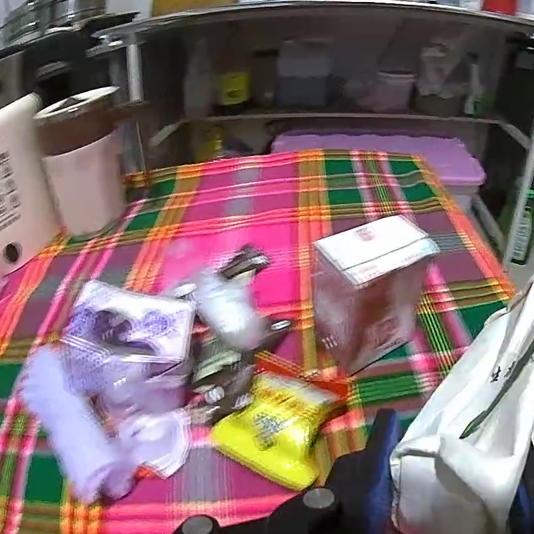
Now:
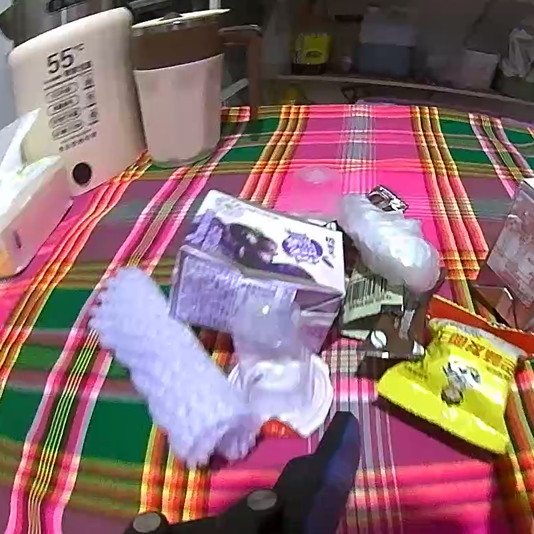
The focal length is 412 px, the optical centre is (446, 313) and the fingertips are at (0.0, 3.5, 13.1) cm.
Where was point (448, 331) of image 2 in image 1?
[261, 385]
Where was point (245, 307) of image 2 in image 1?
[110, 380]
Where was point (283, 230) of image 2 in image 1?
[142, 308]
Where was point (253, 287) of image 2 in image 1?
[115, 363]
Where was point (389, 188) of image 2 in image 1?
[259, 244]
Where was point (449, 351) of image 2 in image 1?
[260, 403]
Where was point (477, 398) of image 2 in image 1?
[283, 441]
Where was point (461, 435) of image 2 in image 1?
[273, 472]
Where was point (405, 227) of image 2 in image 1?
[234, 295]
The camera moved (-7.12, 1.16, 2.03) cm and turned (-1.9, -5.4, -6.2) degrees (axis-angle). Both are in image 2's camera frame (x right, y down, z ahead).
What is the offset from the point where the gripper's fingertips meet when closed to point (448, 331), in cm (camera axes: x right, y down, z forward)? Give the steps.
In image 1: (261, 385)
Lens distortion: too large to triangulate
Estimated depth ≈ 16.1 cm
Right of the camera = (x - centre x) * depth / focal length = (448 - 446) * 16.1 / 412 = 0.1 cm
Down from the camera = (y - centre y) * depth / focal length = (331 - 313) * 16.1 / 412 = 0.7 cm
From the fingertips = (right, down, depth) - fingertips = (0.1, 0.7, 16.1) - (0.0, 3.5, 13.1) = (0.1, -2.8, 3.0) cm
If I closed now, would that point be between the fingertips? no
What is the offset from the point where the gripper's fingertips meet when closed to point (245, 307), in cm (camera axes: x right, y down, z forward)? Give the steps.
In image 1: (110, 380)
Lens distortion: too large to triangulate
Estimated depth ≈ 14.2 cm
Right of the camera ≈ -7.6 cm
Down from the camera ≈ -0.2 cm
From the fingertips = (right, down, depth) - fingertips = (-7.6, -0.2, 14.2) - (0.0, 3.5, 13.1) = (-7.6, -3.7, 1.1) cm
If I closed now, would that point be between the fingertips? no
